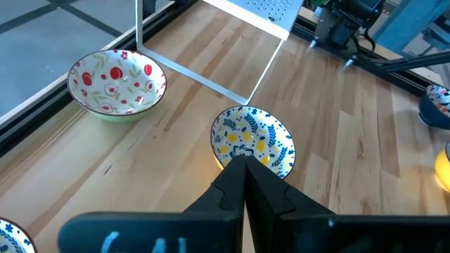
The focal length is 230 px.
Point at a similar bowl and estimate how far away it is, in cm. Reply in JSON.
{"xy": [249, 133], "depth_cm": 35.5}
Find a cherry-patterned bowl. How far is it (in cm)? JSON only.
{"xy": [116, 79], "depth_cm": 34.4}
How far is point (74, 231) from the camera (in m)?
0.03
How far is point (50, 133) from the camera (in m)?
0.29
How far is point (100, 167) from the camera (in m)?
0.28
